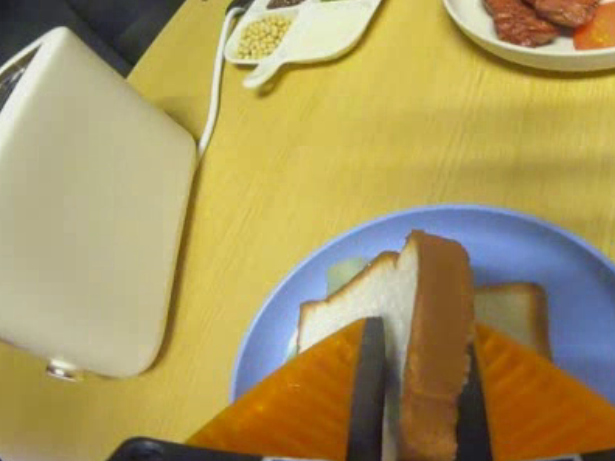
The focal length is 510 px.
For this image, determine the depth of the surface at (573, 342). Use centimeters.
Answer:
approximately 19.2 centimeters
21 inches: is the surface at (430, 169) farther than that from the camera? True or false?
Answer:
false
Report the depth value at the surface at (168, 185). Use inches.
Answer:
approximately 13.9 inches
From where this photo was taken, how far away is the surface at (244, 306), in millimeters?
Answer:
approximately 318 millimeters
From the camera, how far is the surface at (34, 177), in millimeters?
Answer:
approximately 256 millimeters
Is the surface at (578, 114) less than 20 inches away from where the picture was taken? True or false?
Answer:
true
